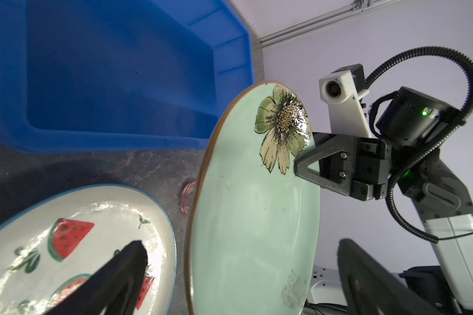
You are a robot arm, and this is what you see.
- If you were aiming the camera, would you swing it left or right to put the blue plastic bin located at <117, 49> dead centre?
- Left
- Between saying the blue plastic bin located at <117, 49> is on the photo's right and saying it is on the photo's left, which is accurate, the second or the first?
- The second
